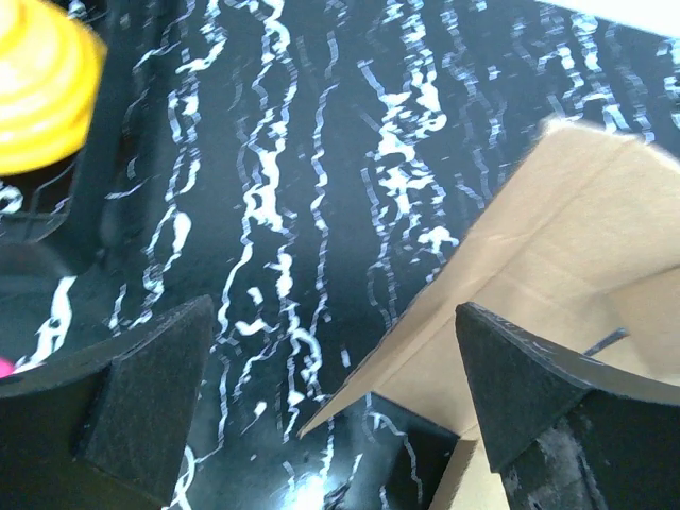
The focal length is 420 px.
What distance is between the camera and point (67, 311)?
0.232 meters

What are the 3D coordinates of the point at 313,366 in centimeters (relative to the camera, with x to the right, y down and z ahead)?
(-1.7, 6.6, 25.4)

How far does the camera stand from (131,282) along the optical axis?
0.246m

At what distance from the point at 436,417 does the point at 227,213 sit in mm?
187

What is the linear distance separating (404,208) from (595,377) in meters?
0.243

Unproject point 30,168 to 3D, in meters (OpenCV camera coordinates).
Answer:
(-0.171, -0.050, 0.225)

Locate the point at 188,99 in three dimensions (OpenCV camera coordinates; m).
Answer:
(-0.112, -0.117, 0.302)

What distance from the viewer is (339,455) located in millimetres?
238

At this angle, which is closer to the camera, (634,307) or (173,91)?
(634,307)

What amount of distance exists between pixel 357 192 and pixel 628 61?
1.253 ft

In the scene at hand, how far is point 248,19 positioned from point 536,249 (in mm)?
307

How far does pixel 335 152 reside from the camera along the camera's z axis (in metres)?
0.315

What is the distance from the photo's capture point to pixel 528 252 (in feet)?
0.554

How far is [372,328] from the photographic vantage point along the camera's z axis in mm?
271

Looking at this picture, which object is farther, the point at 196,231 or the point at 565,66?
the point at 565,66

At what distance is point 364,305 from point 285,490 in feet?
0.387

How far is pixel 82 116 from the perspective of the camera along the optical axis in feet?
0.767

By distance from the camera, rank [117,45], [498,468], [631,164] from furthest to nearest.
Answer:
[117,45] → [631,164] → [498,468]

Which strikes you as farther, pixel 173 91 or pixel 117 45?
pixel 173 91

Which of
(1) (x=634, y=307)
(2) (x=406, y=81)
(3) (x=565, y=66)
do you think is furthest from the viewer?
(3) (x=565, y=66)

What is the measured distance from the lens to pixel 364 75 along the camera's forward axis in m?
0.352

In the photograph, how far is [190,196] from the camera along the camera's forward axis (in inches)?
10.82

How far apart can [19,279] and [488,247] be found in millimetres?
251
